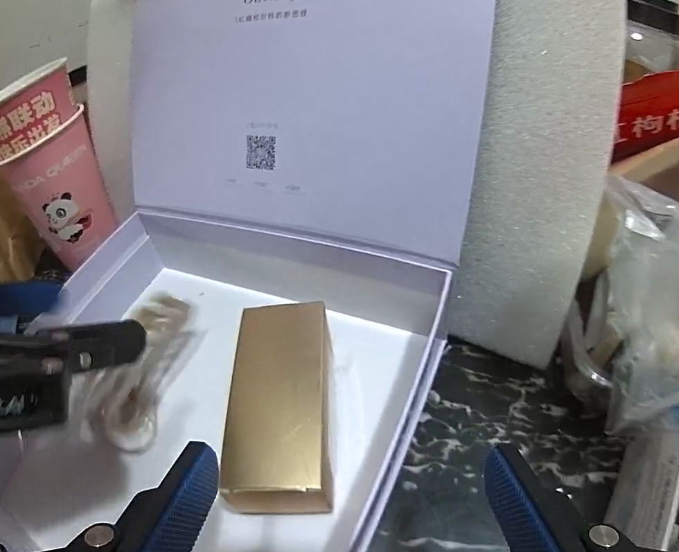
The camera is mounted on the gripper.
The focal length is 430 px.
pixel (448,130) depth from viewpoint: 183 mm
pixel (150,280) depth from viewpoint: 307 mm
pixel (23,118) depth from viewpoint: 221 mm
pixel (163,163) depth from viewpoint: 259 mm
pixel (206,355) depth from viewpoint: 253 mm
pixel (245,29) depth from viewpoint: 204 mm
